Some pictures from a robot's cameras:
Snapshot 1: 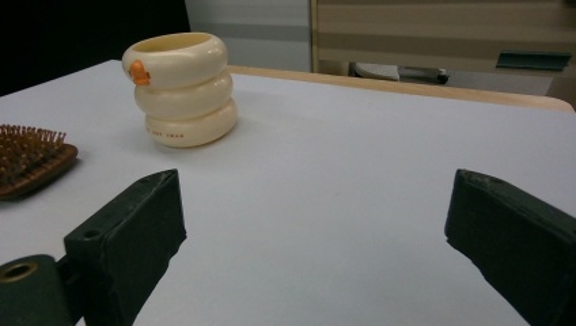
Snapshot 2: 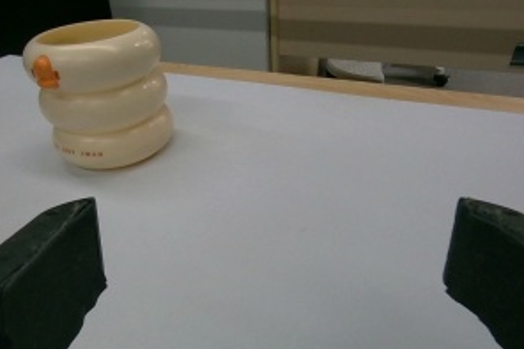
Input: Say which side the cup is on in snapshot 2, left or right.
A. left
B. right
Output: A
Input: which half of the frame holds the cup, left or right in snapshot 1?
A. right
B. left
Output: B
